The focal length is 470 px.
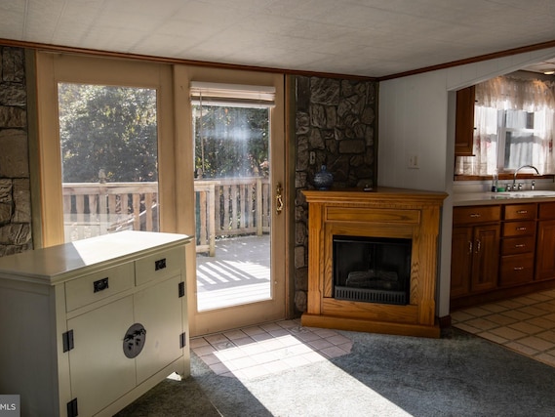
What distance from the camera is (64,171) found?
3.00 m

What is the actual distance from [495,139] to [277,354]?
3.41 metres

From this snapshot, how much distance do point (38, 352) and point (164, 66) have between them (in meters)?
2.09

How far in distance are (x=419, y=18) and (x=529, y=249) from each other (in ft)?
9.94

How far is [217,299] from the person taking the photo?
3.63m

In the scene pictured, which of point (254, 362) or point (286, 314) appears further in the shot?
point (286, 314)

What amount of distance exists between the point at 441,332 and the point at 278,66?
238 centimetres

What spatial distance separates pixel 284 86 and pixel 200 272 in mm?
1605

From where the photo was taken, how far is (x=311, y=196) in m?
3.67

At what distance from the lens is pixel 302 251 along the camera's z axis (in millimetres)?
3924

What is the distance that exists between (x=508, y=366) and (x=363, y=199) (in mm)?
1458

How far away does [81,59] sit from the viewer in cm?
298

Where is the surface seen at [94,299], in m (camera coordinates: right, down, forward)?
(-0.85, 0.42, 2.14)

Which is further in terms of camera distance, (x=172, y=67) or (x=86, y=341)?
(x=172, y=67)

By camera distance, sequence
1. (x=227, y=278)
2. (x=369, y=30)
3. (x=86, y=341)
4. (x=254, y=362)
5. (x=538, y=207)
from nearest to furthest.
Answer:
(x=86, y=341) < (x=369, y=30) < (x=254, y=362) < (x=227, y=278) < (x=538, y=207)

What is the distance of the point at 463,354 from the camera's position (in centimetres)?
324

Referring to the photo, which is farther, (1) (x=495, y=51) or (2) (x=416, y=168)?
(2) (x=416, y=168)

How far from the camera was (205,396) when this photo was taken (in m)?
2.64

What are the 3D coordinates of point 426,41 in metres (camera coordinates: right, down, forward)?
(0.90, -1.01, 2.86)

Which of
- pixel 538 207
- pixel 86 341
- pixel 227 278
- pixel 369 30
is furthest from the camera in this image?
pixel 538 207

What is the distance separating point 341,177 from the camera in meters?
4.05

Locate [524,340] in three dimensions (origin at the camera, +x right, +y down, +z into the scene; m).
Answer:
(1.81, 0.97, 3.50)

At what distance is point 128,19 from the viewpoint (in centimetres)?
233
